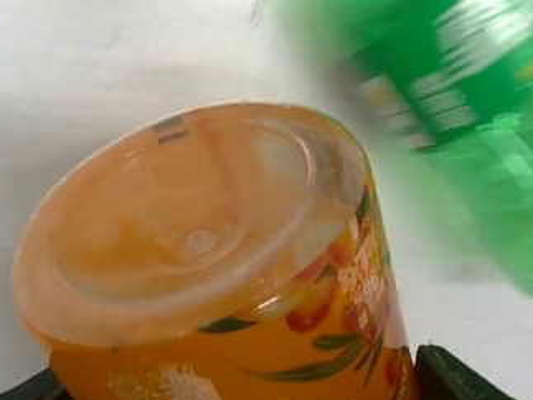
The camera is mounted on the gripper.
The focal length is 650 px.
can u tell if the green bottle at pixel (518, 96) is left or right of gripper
Right.

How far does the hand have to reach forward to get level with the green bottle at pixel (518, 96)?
1.9 inches.

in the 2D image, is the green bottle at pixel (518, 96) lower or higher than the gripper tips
Higher.

